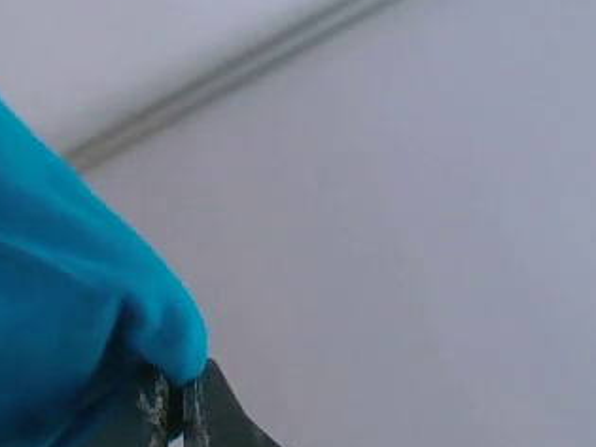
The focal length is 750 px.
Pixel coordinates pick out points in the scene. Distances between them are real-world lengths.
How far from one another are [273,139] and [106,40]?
0.682ft

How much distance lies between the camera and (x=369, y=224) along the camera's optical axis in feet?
2.55

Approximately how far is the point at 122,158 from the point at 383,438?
442 mm

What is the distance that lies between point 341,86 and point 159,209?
24.9 centimetres

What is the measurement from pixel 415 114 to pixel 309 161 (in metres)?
0.12

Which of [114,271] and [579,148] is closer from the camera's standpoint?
[114,271]

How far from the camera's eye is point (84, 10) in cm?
66.3

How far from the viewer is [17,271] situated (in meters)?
0.13

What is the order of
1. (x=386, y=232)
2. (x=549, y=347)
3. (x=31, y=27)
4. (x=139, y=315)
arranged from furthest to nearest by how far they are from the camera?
(x=386, y=232) → (x=549, y=347) → (x=31, y=27) → (x=139, y=315)

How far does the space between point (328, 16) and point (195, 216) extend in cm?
25.9

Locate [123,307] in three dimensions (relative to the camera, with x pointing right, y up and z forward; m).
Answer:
(-0.030, -0.014, 0.125)

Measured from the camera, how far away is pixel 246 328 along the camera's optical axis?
0.81 m

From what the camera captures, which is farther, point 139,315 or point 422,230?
point 422,230

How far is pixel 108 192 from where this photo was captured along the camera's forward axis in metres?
0.89

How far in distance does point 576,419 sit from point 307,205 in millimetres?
329

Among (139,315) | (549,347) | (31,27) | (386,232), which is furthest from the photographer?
(386,232)

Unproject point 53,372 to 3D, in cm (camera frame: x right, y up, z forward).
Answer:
(-4.2, -2.5, 12.3)

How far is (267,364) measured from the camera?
80.1 cm

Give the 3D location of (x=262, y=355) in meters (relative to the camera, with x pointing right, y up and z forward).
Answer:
(-0.040, -0.143, 0.805)

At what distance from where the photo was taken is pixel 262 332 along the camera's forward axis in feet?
2.65

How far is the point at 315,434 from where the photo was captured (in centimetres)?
77.5

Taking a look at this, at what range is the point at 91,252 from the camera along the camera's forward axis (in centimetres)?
13.1

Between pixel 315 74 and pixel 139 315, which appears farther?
pixel 315 74
